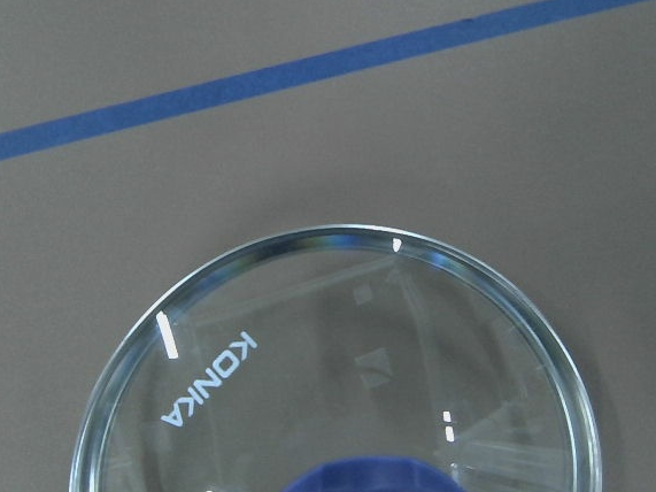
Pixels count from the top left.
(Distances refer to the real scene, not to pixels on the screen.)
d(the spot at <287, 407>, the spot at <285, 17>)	0.15 metres
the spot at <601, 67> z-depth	0.21 metres
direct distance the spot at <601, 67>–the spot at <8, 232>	0.24 metres
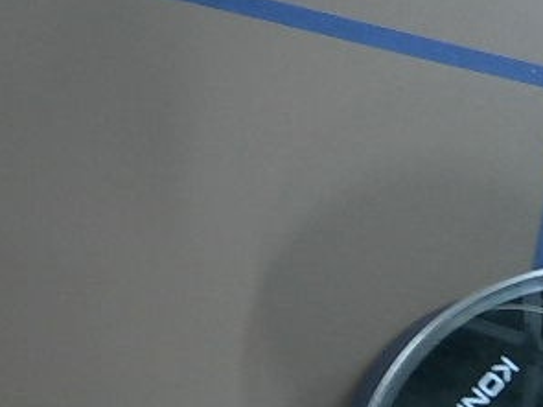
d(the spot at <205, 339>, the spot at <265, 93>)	0.11 metres
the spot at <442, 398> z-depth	0.29 metres
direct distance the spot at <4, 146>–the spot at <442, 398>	0.22 metres
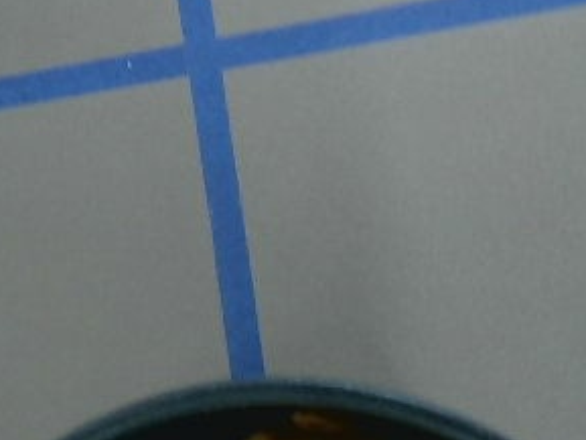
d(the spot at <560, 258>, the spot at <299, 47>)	0.10 metres
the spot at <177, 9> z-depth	0.28 metres
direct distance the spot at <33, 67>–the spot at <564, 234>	0.16 metres
